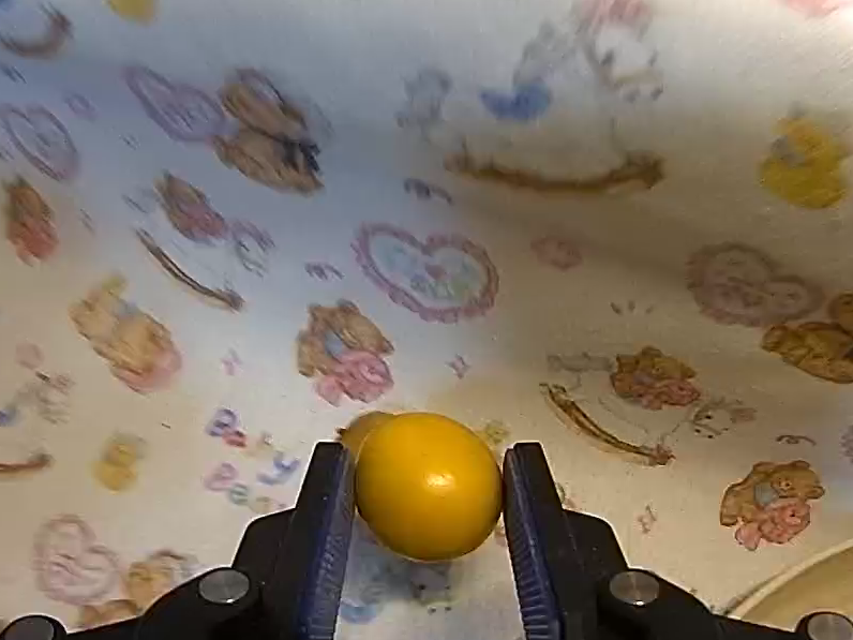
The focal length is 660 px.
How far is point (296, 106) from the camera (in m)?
0.127
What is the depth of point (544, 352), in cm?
16.0
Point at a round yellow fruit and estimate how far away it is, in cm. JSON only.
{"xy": [428, 485], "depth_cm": 12.5}
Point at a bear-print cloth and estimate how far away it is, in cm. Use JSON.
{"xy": [536, 233], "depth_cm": 13.1}
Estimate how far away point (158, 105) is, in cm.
14.3
